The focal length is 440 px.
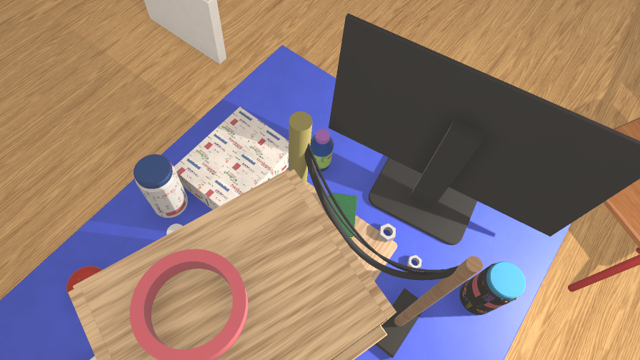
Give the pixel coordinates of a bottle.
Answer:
(322, 148)

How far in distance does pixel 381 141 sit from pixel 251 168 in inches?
10.78

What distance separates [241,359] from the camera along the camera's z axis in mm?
391

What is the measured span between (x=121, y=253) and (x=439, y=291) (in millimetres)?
628

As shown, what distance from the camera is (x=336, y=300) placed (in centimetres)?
42.0

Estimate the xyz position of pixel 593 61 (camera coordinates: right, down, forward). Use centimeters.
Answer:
(145.7, -63.4, 235.1)

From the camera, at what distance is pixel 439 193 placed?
90.0 cm

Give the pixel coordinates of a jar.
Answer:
[161, 185]

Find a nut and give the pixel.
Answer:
(387, 237)

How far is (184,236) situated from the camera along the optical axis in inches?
17.28

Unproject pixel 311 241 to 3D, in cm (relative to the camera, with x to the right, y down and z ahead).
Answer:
(-0.8, 6.2, 44.5)

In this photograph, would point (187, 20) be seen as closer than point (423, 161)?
No

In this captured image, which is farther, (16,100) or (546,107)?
(16,100)

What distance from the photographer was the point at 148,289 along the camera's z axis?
0.389 m

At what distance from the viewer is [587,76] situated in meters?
2.296

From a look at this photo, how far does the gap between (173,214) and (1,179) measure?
1344 mm

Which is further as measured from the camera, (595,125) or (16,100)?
(16,100)

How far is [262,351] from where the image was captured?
395mm

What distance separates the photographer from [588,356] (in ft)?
5.397

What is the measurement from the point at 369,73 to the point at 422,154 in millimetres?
209
